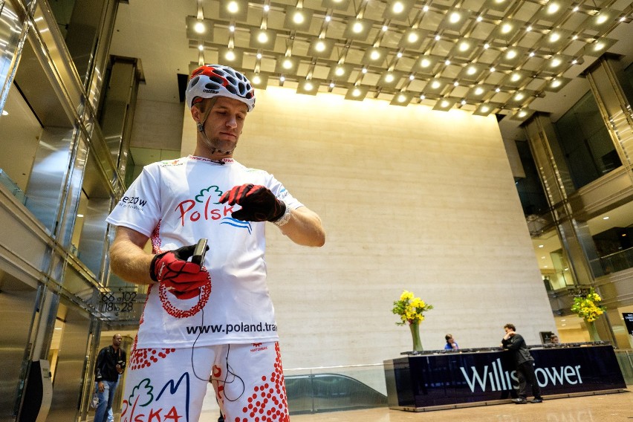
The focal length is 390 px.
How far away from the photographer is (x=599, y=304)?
50.3ft

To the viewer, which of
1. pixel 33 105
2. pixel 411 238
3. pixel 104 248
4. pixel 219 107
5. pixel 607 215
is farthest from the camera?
pixel 607 215

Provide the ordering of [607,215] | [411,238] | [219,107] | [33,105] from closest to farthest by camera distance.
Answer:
[219,107], [33,105], [411,238], [607,215]

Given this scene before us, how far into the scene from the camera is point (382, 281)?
1298 centimetres

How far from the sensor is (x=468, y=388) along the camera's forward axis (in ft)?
24.4

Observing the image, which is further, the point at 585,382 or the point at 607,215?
the point at 607,215

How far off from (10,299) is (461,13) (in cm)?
1297

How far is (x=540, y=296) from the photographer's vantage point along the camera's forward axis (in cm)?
1419

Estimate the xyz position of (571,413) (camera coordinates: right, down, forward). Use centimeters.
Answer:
(331, 263, 511)

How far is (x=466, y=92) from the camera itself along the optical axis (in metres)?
15.2

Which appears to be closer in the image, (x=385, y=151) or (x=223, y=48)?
(x=223, y=48)

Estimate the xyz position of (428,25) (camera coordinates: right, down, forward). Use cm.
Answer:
(347, -575, 1220)

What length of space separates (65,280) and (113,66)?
871cm

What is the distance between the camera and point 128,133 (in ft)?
45.9

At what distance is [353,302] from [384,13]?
8.74 m

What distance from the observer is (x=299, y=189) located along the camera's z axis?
535 inches

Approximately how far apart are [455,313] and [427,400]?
6.38 m

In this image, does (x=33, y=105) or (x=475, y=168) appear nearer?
(x=33, y=105)

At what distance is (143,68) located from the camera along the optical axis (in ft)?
46.6

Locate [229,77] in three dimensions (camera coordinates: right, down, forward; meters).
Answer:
(-0.28, -0.43, 1.27)

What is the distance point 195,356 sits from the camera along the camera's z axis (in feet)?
3.02

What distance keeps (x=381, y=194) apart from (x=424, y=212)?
1.74 meters

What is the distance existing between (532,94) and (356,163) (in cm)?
760
